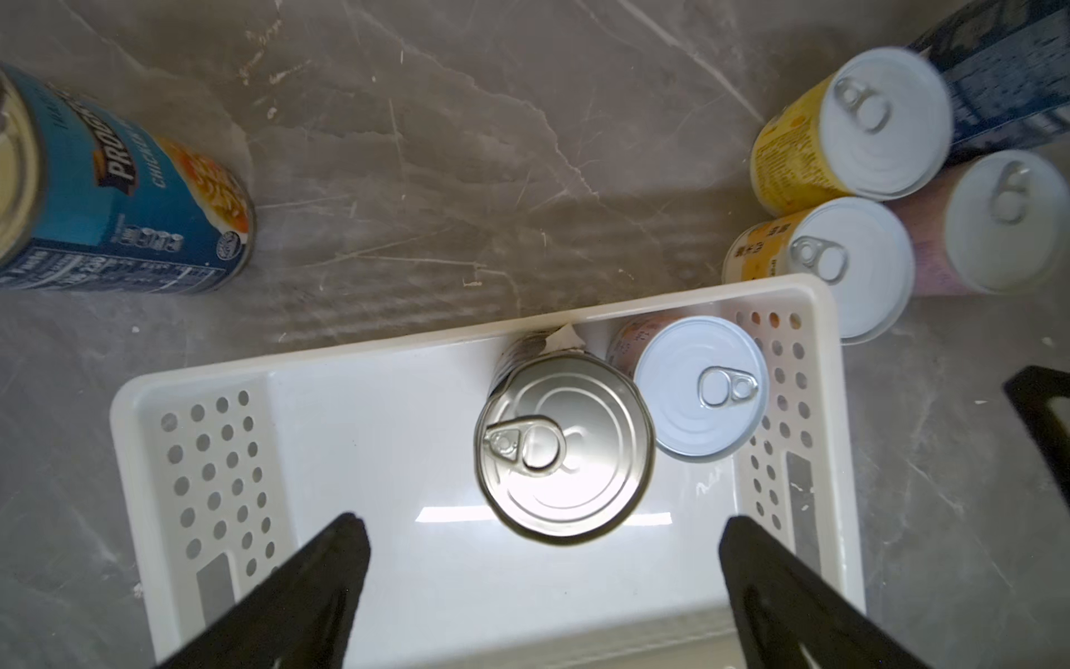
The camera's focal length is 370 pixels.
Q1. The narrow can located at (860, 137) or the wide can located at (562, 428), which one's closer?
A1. The wide can

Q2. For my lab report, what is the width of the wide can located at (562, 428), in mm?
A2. 73 mm

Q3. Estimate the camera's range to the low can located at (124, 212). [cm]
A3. 16.3 cm

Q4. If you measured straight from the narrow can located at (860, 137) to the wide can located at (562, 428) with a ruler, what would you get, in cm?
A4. 21.9 cm

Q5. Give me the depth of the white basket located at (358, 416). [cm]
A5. 25.0 cm

